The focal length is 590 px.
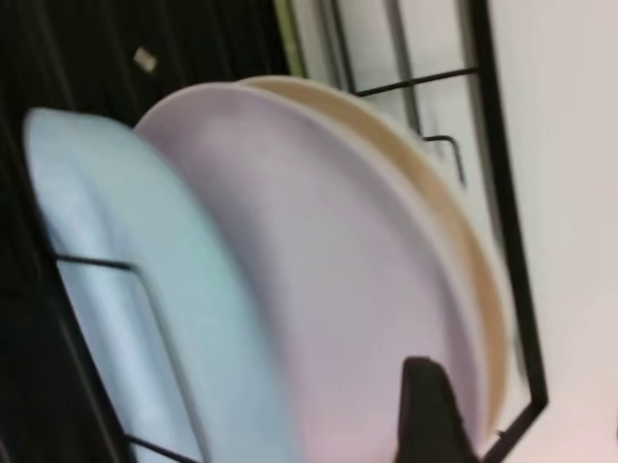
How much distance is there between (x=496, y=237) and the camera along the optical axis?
339 mm

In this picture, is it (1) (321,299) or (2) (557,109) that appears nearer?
(1) (321,299)

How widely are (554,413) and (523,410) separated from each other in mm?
18

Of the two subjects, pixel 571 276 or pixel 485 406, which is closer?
pixel 485 406

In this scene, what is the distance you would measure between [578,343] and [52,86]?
30.9 cm

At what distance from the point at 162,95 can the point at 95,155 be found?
9.2 cm

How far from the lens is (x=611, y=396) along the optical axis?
33.5cm

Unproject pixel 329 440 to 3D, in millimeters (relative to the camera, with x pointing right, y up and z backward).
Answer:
(12, -77, -238)

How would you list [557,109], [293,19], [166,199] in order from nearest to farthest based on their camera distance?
[166,199] < [557,109] < [293,19]

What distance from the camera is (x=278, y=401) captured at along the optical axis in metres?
0.24

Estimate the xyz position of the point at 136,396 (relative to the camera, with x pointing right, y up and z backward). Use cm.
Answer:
(-7.6, -7.0, -27.8)

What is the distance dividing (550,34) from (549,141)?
0.172ft

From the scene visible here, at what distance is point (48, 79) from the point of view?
0.28 m

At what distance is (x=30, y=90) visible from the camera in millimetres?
268

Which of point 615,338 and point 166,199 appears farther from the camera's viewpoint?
point 615,338

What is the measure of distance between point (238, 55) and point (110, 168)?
0.14 m

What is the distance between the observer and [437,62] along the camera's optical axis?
33.0 cm

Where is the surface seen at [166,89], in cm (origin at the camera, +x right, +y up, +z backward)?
(-7.1, 8.6, -31.8)

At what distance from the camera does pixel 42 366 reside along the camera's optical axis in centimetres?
27.4

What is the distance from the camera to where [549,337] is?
0.35 m

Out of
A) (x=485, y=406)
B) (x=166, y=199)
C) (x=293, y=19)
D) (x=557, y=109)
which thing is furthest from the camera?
(x=293, y=19)

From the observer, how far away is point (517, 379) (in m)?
0.37

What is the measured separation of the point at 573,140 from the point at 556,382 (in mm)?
149
